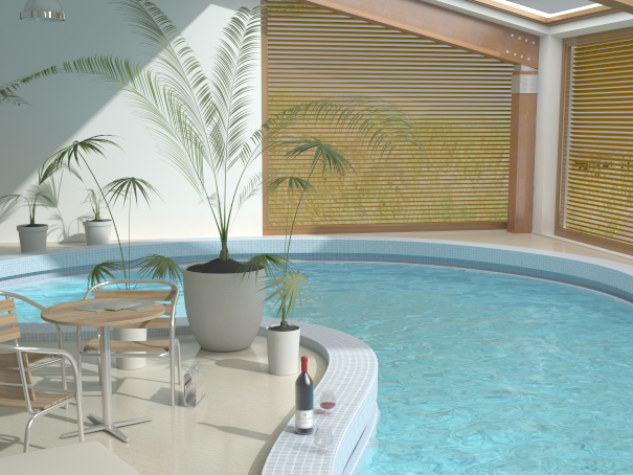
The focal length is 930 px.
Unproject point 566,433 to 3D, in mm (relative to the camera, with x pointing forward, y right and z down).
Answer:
(6129, 1665, 1307)

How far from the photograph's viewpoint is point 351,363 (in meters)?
6.61

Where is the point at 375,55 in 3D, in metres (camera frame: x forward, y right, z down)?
(14.73, 0.92, -2.85)

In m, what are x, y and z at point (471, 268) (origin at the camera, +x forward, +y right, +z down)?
(12.92, 2.16, 0.43)

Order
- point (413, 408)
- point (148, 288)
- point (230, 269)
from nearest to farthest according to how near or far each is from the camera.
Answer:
1. point (413, 408)
2. point (230, 269)
3. point (148, 288)

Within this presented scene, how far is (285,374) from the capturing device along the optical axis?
6585 millimetres

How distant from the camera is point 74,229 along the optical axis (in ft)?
44.7

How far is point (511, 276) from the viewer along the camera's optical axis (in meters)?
12.3

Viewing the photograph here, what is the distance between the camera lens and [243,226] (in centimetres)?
1415

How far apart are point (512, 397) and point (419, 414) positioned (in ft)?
2.82

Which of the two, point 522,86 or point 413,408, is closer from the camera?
point 413,408

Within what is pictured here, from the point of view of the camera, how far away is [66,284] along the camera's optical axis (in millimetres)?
11686

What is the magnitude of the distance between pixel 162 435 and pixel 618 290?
7.14m

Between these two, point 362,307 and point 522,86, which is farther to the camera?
point 522,86

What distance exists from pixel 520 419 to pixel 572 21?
8.49 metres

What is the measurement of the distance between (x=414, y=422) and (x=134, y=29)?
891 centimetres

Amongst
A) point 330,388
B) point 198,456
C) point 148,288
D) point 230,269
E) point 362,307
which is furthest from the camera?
point 148,288

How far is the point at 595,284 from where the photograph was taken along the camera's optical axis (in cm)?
1133

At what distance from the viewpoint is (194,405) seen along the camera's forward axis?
5869 mm

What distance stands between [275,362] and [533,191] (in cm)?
912

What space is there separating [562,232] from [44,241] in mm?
7667

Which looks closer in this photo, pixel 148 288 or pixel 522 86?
pixel 148 288

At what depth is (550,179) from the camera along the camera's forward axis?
1444 cm
